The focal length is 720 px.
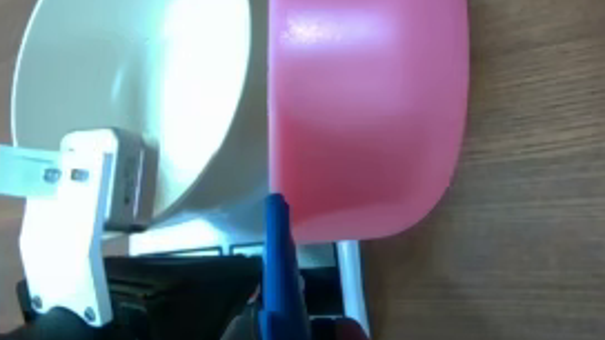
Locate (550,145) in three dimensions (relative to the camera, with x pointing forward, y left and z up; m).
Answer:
(0.329, -0.113, 0.012)

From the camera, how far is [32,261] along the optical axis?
12.07 inches

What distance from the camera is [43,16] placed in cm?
39.4

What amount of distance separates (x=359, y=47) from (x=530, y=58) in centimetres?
25.2

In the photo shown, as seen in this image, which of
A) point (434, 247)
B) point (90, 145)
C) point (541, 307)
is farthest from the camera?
point (434, 247)

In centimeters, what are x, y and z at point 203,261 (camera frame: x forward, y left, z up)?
(33.8, 4.5, -4.1)

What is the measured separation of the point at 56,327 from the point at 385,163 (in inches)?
8.36

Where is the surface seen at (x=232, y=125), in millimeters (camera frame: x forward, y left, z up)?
(303, 29, 19)

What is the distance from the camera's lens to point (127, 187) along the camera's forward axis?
296 mm

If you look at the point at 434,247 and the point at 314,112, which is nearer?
the point at 314,112

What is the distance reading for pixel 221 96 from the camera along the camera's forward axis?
15.41 inches

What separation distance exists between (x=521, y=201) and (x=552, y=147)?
2.8 centimetres

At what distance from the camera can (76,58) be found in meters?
0.41

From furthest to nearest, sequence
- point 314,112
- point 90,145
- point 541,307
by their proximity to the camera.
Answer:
point 541,307 → point 90,145 → point 314,112

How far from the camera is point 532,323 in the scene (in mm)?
327

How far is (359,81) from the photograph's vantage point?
4.33 inches

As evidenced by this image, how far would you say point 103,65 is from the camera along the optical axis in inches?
16.49

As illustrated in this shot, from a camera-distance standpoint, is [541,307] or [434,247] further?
[434,247]

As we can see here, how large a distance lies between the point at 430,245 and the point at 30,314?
7.38 inches

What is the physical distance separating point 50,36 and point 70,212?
151 millimetres

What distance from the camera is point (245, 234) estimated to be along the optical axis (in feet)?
1.27
